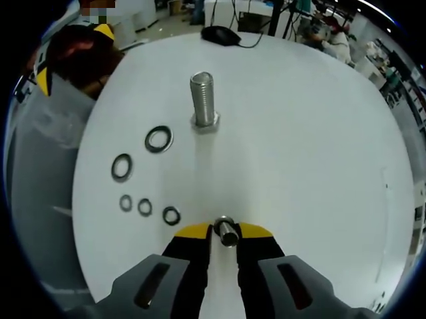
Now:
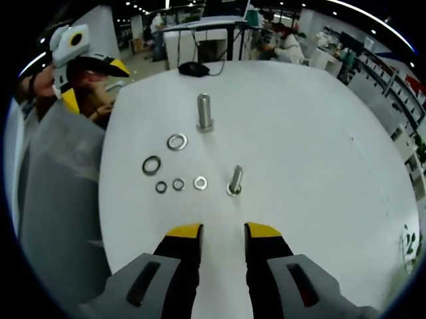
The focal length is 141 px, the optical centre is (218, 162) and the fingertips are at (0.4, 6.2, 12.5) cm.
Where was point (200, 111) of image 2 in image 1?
[196, 102]
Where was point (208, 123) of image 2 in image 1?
[208, 119]
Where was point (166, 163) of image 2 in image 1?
[139, 168]
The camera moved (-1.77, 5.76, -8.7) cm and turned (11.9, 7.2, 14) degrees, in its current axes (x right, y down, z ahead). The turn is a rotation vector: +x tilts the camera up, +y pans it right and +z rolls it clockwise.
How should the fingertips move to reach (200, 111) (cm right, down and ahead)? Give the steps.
Same point in image 1: (196, 102)
Lens distortion: small
Corrected for the turn = (196, 102) rotated by (-11.9, -7.2, -14) degrees = (169, 141)
Disparity in x = 169 - 200 = -31 px
Pixels from centre = 169 - 218 = -49 px
Depth = (focal length × move right - pixels from centre × move ahead) / disparity = (141 × (-1.77) - (-49) × (-8.7)) / (-31) = (-249.57 - 426.3) / (-31) = -675.87 / (-31) = 21.8 cm
Right of the camera ≈ -2.9 cm
Down from the camera ≈ -8.2 cm
From the fingertips = (right, down, depth) - fingertips = (-2.9, -8.2, 21.8) - (0.4, 6.2, 12.5) = (-3.3, -14.4, 9.3) cm
Between the fingers? no
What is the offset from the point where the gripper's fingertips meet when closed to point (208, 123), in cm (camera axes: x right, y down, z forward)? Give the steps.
Same point in image 1: (208, 119)
Lens distortion: small
Corrected for the turn = (208, 119) rotated by (-11.9, -7.2, -14) degrees = (184, 154)
Disparity in y = 154 - 123 = 31 px
Pixels from centre = 154 - 162 = -8 px
Depth = (focal length × move down - pixels from centre × move ahead) / disparity = (141 × 5.76 - (-8) × (-8.7)) / 31 = (812.16 - 69.6) / 31 = 742.56 / 31 = 24.0 cm
Right of the camera ≈ -1.8 cm
Down from the camera ≈ -6.8 cm
From the fingertips = (right, down, depth) - fingertips = (-1.8, -6.8, 24.0) - (0.4, 6.2, 12.5) = (-2.2, -13.0, 11.5) cm
Between the fingers? no
